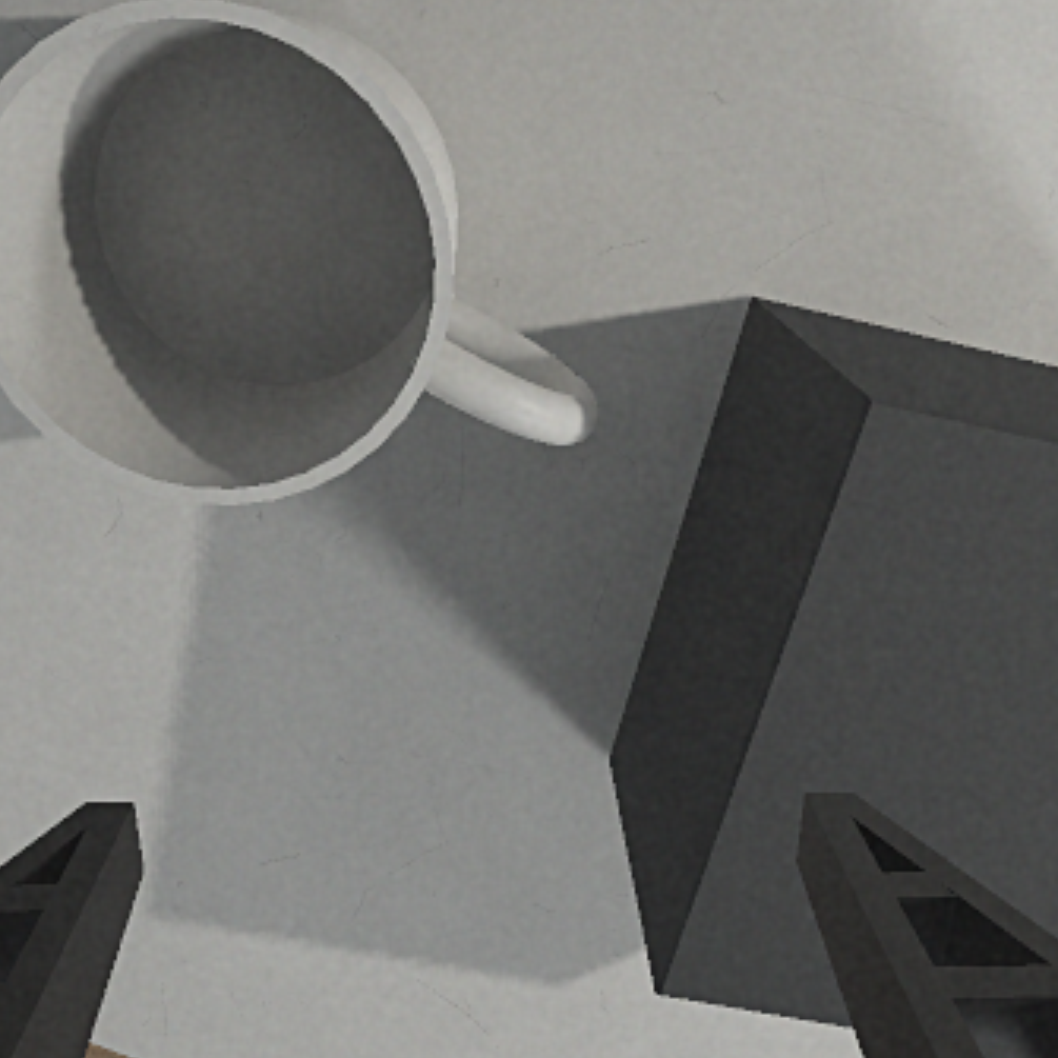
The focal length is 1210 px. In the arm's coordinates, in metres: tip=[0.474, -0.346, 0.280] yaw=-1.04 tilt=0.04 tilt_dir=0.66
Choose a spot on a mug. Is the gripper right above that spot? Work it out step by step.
Mug: pixel (225, 254)
Where the gripper would land: (469, 369)
Offset right in the picture ≈ -0.055 m
Offset up in the picture ≈ 0.027 m
Picture right, in the arm's axes = (cos(yaw), sin(yaw)) = (cos(-1.04), sin(-1.04)) = (0.506, -0.862)
Picture up, in the arm's axes = (-sin(yaw), cos(yaw)) = (0.862, 0.506)
Move = offset right × picture right + offset up × picture up = -0.055 × (0.506, -0.862) + 0.027 × (0.862, 0.506) = (-0.005, 0.061) m
New position = tip + move = (0.474, -0.346) + (-0.005, 0.061) = (0.469, -0.285) m
Length of the move = √((-0.005)² + 0.061²) = 0.061 m
Lined up (within 0.02 m)? 0.061 ≥ 0.02, so no
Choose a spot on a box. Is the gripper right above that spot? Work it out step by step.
Box: pixel (961, 645)
Where the gripper would land: (469, 369)
Offset right in the picture ≈ 0.086 m
Offset up in the picture ≈ -0.029 m
Picture right, in the arm's axes = (cos(yaw), sin(yaw)) = (cos(-1.04), sin(-1.04)) = (0.506, -0.862)
Picture up, in the arm's axes = (-sin(yaw), cos(yaw)) = (0.862, 0.506)
Move = offset right × picture right + offset up × picture up = 0.086 × (0.506, -0.862) + (-0.029) × (0.862, 0.506) = (0.019, -0.089) m
New position = tip + move = (0.474, -0.346) + (0.019, -0.089) = (0.493, -0.435) m
Length of the move = √(0.019² + (-0.089)²) = 0.091 m
Lined up (within 0.02 m)? 0.091 ≥ 0.02, so no
